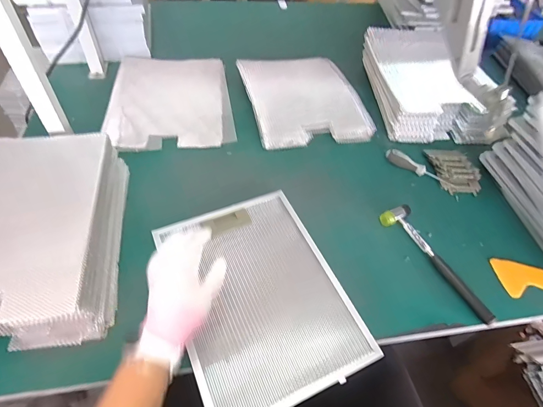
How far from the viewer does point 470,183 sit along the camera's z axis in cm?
72.5

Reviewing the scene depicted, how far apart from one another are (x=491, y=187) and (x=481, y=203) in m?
0.05

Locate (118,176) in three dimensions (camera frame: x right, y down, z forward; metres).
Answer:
(-0.289, -0.050, 0.640)

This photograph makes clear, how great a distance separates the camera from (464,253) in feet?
2.09

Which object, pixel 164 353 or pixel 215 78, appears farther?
pixel 215 78

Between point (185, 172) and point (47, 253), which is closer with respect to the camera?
point (47, 253)

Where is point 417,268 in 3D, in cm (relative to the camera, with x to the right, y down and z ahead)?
(26.0, 11.6, 60.6)

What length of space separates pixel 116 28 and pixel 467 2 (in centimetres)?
83.2

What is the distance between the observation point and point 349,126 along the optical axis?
2.590 ft

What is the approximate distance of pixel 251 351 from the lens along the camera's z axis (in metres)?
0.49

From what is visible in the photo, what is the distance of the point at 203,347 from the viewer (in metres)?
0.48

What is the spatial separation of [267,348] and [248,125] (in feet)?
1.60

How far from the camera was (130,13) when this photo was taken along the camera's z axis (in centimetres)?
82.9

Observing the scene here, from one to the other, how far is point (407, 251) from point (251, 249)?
0.29 metres

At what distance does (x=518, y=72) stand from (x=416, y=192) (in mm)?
612

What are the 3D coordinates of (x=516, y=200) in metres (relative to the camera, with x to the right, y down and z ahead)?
(0.484, -0.006, 0.670)

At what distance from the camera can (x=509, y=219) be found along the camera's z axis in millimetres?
683

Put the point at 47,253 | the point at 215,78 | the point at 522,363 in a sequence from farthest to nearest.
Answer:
1. the point at 215,78
2. the point at 522,363
3. the point at 47,253

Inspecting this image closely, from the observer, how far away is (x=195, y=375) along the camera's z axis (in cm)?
46.2

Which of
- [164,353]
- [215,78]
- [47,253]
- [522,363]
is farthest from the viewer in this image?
[215,78]

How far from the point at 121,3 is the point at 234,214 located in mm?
615

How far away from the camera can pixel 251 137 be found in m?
0.76

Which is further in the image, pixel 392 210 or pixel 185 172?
pixel 185 172
